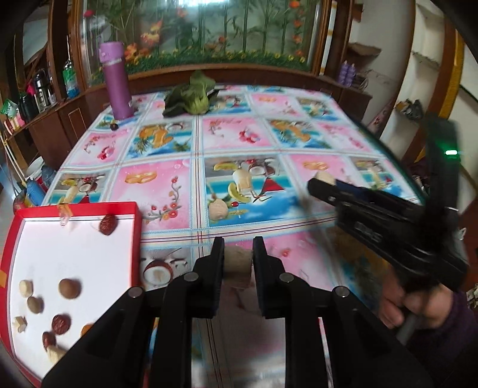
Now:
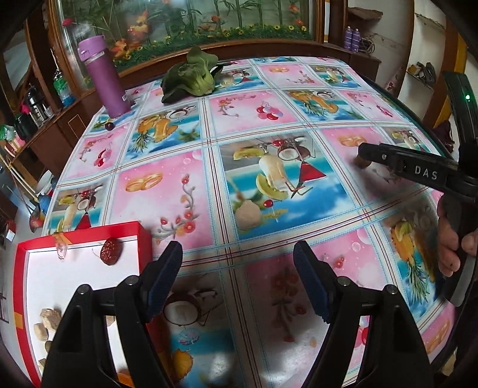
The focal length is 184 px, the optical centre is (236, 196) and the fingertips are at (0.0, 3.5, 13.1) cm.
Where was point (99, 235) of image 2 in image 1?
[101, 210]
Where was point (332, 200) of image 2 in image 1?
[285, 208]
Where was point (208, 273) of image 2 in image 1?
[182, 248]
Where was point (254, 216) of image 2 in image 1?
[222, 211]
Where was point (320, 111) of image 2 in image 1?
[293, 139]
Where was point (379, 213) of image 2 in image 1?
[326, 222]
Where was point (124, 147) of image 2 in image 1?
[126, 148]
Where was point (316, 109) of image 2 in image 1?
[290, 137]
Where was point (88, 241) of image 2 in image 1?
[89, 215]
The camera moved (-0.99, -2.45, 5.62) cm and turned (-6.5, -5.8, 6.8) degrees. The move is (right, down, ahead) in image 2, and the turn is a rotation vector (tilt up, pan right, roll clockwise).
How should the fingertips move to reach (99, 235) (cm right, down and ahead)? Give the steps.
Match in image 1: (101, 210)
Lens distortion: significant, but it mostly cancels in the depth
Without the rotation = (101, 210) rotated by (6.5, 5.8, -6.8) degrees = (130, 203)
Disparity in y = 203 − 235 = -32 px
Pixels from centre = 203 − 196 = 7 px
Depth = (focal length × move down − pixels from centre × move ahead) ÷ disparity = (184 × (-2.45) − 7 × 5.62) ÷ (-32) = (-450.8 − 39.34) ÷ (-32) = -490.14 ÷ (-32) = 15.3 cm
Right of the camera ≈ -14.6 cm
Down from the camera ≈ 4.1 cm
From the fingertips = (right, down, depth) − fingertips = (-14.6, 4.1, 15.3) − (0.0, 3.5, 13.1) = (-14.6, 0.6, 2.2) cm
Is that point where the fingertips would close? no
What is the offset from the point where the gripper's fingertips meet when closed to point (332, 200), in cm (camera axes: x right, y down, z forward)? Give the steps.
Match in image 1: (285, 208)
Lens distortion: too large to triangulate
Estimated depth ≈ 16.9 cm
Right of the camera ≈ 9.7 cm
Down from the camera ≈ 0.4 cm
From the fingertips = (right, down, depth) − fingertips = (9.7, 0.4, 16.9) − (0.0, 3.5, 13.1) = (9.7, -3.1, 3.8) cm
Is that point where the fingertips would close? no
